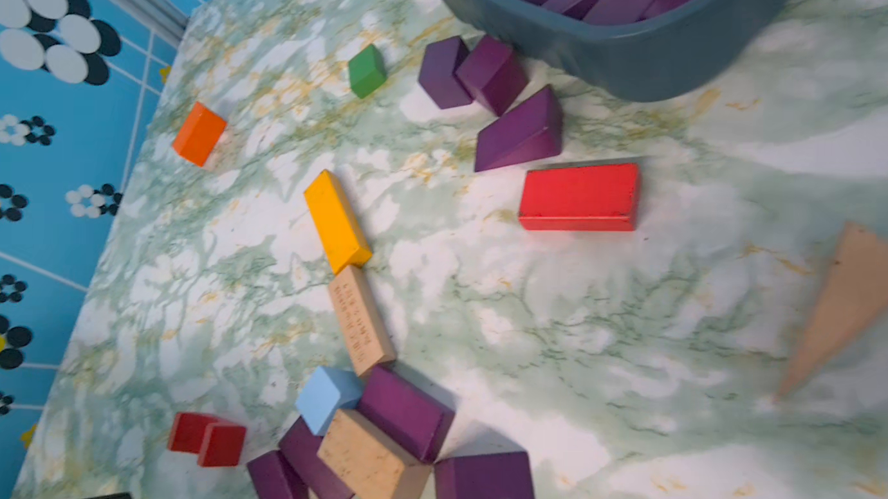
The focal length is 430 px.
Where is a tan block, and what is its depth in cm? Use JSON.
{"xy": [370, 463], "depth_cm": 23.4}
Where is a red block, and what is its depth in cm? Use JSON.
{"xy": [572, 197], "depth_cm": 22.9}
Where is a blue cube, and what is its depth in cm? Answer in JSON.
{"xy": [332, 390], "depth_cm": 26.2}
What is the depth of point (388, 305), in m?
0.293
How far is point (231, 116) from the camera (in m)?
0.486
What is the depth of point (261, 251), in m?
0.384
